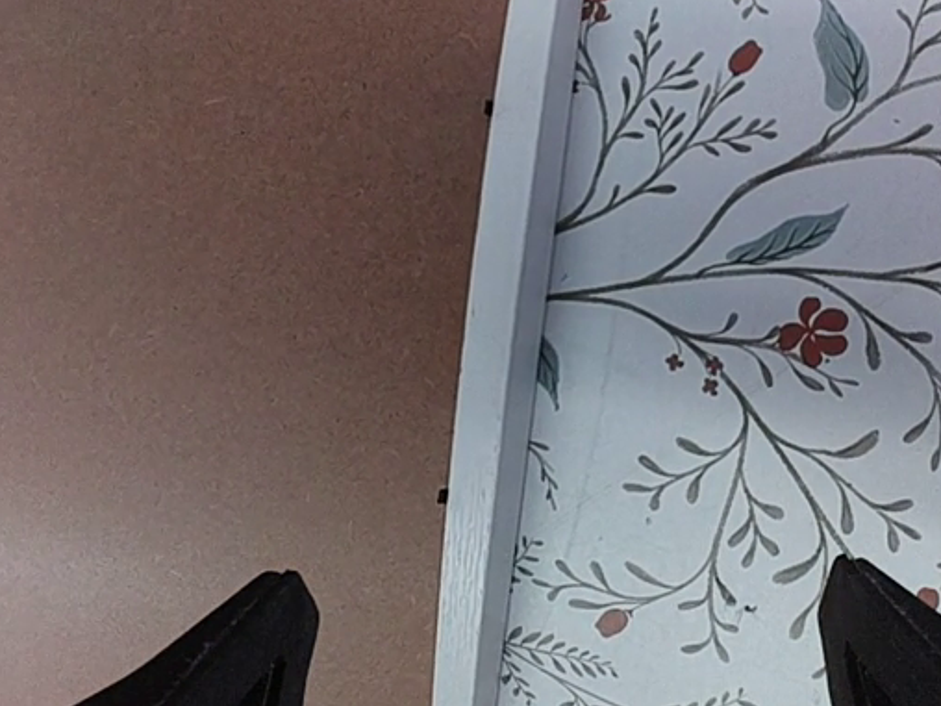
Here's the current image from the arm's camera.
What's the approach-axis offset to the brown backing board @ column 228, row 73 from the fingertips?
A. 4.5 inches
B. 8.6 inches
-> A. 4.5 inches
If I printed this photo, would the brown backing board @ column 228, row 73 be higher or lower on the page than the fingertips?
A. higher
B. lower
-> A. higher
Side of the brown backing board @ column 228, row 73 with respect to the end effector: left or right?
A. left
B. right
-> A. left
